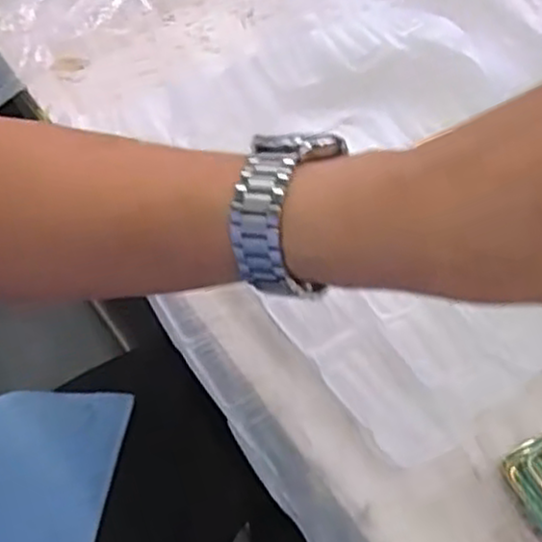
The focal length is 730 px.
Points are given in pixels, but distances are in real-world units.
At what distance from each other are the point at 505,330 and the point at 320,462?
5.07 inches

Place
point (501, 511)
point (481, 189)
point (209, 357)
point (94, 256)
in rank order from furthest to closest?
1. point (209, 357)
2. point (501, 511)
3. point (94, 256)
4. point (481, 189)

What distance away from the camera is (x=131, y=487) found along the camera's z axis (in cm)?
58.5

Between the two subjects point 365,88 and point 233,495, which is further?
point 233,495

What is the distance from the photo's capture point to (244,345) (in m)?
0.409

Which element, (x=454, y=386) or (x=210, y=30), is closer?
(x=454, y=386)

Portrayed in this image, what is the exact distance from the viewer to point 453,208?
23.6 centimetres

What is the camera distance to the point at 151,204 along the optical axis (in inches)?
11.57

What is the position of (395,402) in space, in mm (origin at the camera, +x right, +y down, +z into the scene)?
(66, 70, 381)

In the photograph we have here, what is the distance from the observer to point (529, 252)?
0.759 feet

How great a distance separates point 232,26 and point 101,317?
514 mm

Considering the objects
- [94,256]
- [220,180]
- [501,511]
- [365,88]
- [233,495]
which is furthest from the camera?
[233,495]

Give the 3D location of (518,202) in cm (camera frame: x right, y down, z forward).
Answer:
(7.9, -2.2, 22.5)

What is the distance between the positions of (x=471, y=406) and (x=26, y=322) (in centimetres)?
73.5

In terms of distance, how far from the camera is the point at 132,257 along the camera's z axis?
32.0 centimetres

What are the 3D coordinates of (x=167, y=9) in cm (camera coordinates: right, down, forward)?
(-8.0, -20.4, 57.3)

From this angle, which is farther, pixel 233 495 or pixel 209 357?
pixel 233 495

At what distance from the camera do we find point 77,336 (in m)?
0.982

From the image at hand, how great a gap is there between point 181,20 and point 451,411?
14.49 inches

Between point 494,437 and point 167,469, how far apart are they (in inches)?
11.75

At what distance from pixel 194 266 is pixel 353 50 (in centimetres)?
26.1

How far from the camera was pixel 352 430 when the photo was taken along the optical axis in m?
0.375

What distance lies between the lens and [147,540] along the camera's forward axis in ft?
1.888
